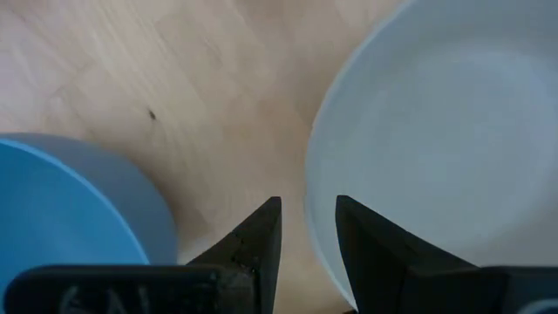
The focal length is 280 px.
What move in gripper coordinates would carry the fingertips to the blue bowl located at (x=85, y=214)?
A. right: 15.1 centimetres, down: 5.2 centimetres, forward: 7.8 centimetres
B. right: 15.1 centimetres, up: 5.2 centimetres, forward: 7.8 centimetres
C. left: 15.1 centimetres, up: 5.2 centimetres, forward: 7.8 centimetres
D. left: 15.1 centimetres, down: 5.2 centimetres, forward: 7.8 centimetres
D
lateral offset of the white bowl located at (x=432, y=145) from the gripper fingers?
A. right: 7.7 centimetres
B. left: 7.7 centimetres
A
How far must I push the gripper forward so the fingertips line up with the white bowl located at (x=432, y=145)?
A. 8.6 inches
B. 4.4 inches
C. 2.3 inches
C
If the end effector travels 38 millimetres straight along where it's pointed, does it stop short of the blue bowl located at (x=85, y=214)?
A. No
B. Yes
B
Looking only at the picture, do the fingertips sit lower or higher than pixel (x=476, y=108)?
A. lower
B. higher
A
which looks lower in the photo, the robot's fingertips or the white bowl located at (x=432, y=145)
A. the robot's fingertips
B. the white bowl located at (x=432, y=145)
A
